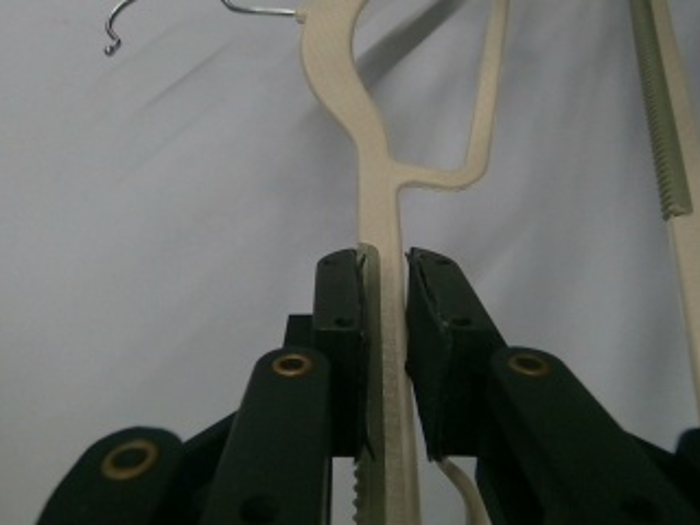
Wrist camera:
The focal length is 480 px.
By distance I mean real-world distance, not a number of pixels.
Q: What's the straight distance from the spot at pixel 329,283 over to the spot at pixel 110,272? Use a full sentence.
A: Going straight from the spot at pixel 329,283 to the spot at pixel 110,272 covers 12.6 cm.
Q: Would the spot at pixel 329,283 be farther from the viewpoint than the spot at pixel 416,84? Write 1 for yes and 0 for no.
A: 0
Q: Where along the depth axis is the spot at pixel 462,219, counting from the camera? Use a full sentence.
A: The image puts the spot at pixel 462,219 at a depth of 17.8 cm.
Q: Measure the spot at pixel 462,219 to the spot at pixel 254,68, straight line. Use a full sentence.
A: From the spot at pixel 462,219 to the spot at pixel 254,68 it is 12.6 cm.
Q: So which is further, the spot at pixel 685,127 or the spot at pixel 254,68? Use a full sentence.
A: Of the spot at pixel 685,127 and the spot at pixel 254,68, the one with the larger depth is the spot at pixel 254,68.
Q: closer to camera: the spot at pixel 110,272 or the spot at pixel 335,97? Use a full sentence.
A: When the spot at pixel 110,272 and the spot at pixel 335,97 are compared by distance to the camera, the closer is the spot at pixel 335,97.
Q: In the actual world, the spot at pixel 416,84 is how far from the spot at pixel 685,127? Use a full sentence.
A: The spot at pixel 685,127 lies at a distance from the spot at pixel 416,84 of about 10.8 cm.
